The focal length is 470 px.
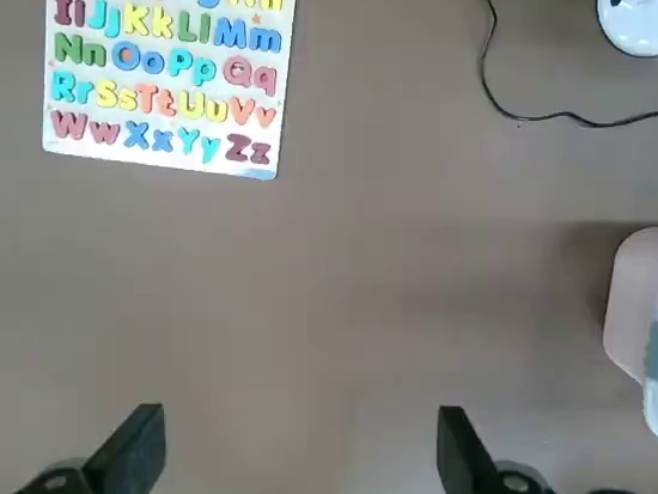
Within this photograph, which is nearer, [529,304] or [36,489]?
[36,489]

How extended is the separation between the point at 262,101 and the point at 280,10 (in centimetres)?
10.9

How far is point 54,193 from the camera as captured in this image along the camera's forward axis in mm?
603

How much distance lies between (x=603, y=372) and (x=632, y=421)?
9.3cm

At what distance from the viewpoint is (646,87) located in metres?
0.594

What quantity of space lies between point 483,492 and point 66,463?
2.477ft

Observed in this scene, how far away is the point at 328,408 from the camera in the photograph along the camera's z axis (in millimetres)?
656

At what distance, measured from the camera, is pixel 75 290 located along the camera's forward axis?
623 mm

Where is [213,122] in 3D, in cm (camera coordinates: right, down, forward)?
(-14.5, -15.7, 59.0)

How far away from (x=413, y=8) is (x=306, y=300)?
15.46 inches

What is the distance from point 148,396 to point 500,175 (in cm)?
57.1

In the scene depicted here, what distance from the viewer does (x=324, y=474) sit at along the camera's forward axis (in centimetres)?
67.3

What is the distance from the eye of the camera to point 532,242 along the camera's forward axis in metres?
0.623

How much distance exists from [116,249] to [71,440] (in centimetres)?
29.6

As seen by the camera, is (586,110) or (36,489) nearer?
(36,489)

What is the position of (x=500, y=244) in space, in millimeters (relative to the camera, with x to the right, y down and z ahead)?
(231, -3, 623)

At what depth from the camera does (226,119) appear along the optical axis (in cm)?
58.9

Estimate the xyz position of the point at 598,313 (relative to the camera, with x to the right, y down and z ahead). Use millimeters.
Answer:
(376, 94, 640)

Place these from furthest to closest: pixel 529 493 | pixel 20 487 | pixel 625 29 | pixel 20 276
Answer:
1. pixel 20 487
2. pixel 20 276
3. pixel 625 29
4. pixel 529 493

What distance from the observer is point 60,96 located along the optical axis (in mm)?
584

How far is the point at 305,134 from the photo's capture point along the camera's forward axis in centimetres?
59.7

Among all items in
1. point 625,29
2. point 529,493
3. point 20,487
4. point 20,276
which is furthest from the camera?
point 20,487

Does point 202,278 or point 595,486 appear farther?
point 595,486
